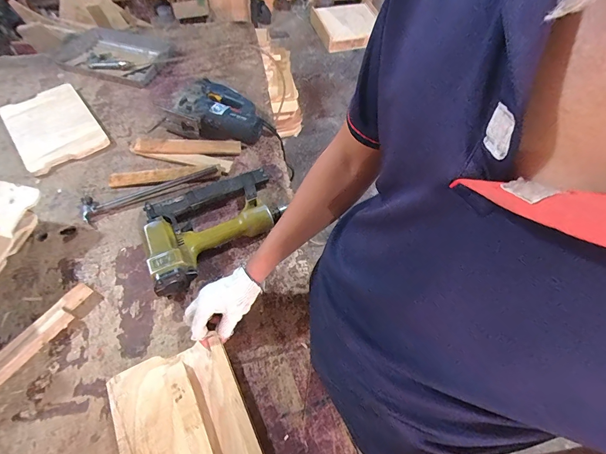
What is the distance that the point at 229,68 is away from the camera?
950 mm

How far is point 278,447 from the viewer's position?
0.490 meters

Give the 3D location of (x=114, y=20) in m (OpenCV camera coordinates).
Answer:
(-0.921, -1.008, 1.575)

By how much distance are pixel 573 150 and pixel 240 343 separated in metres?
0.537

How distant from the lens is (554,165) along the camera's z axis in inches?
6.40

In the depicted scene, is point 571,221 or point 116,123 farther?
point 116,123

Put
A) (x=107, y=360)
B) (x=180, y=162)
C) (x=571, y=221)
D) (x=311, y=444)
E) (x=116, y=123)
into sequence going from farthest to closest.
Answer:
(x=116, y=123), (x=180, y=162), (x=107, y=360), (x=311, y=444), (x=571, y=221)

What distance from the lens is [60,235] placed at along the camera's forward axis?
0.681 meters

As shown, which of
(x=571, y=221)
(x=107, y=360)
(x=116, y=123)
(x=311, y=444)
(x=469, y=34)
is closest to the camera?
(x=571, y=221)

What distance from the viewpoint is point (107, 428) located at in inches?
19.57

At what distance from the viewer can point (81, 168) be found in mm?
770

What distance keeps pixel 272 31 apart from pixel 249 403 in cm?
213.9

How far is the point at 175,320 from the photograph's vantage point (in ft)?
1.924

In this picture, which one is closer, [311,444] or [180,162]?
[311,444]

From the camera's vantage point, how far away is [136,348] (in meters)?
0.562

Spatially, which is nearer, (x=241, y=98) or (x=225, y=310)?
(x=225, y=310)

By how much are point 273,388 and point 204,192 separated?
0.413 metres

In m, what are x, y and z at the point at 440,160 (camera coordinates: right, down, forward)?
(0.092, -0.045, 0.217)

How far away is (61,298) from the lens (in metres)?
0.577

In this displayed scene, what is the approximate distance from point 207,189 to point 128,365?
36.4 centimetres

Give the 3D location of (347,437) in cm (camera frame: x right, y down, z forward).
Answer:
(6.9, 32.7, 50.1)

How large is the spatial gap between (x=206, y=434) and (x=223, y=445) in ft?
0.096

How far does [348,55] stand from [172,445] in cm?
223.2
